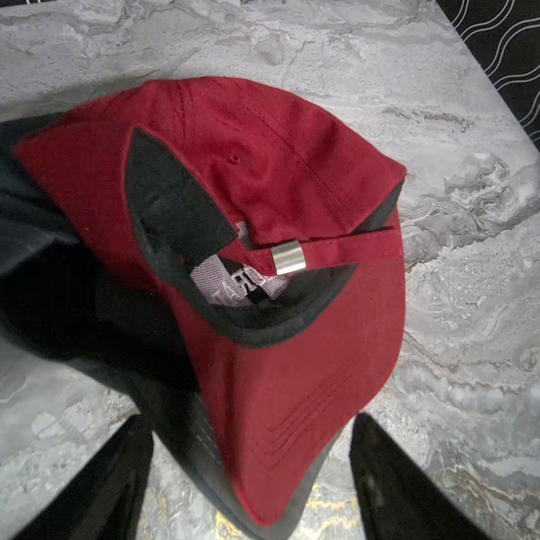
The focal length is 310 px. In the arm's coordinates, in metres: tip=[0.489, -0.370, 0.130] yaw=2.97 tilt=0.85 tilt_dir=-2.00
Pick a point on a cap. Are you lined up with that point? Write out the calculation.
Cap: pixel (308, 356)
Where the gripper would land, going straight down: (204, 403)
Error right in the picture ~ 0.053 m
Error up in the picture ~ 0.025 m
Picture right, in the arm's axes = (cos(yaw), sin(yaw)) = (cos(2.97), sin(2.97)) = (-0.985, 0.171)
Picture up, in the arm's axes = (-sin(yaw), cos(yaw)) = (-0.171, -0.985)
Move = error right * picture right + error up * picture up = 0.053 * (-0.985, 0.171) + 0.025 * (-0.171, -0.985) = (-0.056, -0.016) m
Target = tip + move = (0.489, -0.370) + (-0.056, -0.016) = (0.433, -0.386) m
Length of the move = sqrt((-0.056)**2 + (-0.016)**2) = 0.058 m
Lined up (within 0.02 m)? 0.058 >= 0.02, so no
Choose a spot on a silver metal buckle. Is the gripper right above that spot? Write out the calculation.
Silver metal buckle: pixel (287, 253)
Where the gripper would land, going straight down: (204, 403)
Error right in the picture ~ 0.045 m
Error up in the picture ~ 0.087 m
Picture right, in the arm's axes = (cos(yaw), sin(yaw)) = (cos(2.97), sin(2.97)) = (-0.985, 0.171)
Picture up, in the arm's axes = (-sin(yaw), cos(yaw)) = (-0.171, -0.985)
Move = error right * picture right + error up * picture up = 0.045 * (-0.985, 0.171) + 0.087 * (-0.171, -0.985) = (-0.059, -0.078) m
Target = tip + move = (0.489, -0.370) + (-0.059, -0.078) = (0.430, -0.448) m
Length of the move = sqrt((-0.059)**2 + (-0.078)**2) = 0.098 m
Lined up (within 0.02 m)? 0.098 >= 0.02, so no
